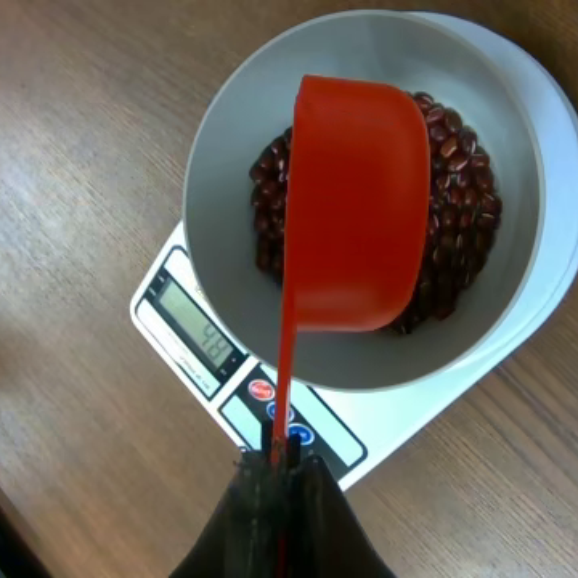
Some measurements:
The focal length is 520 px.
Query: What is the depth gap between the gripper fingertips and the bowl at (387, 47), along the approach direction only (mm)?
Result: around 115 mm
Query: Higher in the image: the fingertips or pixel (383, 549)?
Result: the fingertips
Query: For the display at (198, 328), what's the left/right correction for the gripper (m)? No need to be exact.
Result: left by 0.05 m
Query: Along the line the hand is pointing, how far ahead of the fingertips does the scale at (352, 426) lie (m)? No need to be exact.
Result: around 0.12 m
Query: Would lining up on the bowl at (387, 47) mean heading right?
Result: yes
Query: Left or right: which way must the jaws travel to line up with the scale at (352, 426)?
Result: right
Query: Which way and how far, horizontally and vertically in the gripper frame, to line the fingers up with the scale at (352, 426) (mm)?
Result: right by 27 mm and down by 87 mm
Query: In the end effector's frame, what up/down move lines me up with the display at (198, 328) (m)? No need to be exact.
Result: down by 0.06 m
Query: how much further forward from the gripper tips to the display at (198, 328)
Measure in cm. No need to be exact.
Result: around 17 cm
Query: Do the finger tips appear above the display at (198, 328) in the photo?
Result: no
